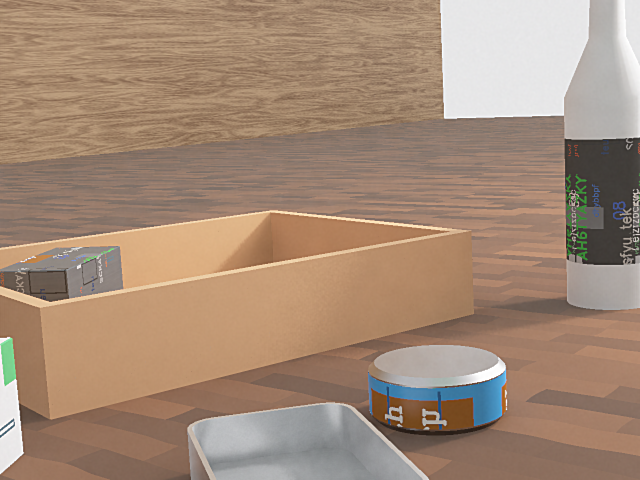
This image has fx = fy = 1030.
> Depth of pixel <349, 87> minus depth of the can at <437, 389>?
4.616 metres
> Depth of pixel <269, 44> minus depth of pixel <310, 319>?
3.916 metres
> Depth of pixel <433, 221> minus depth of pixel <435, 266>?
0.661 metres
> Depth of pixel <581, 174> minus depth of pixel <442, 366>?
0.277 metres
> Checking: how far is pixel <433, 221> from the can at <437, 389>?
0.958 metres
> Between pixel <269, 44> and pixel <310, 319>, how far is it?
4.038 metres
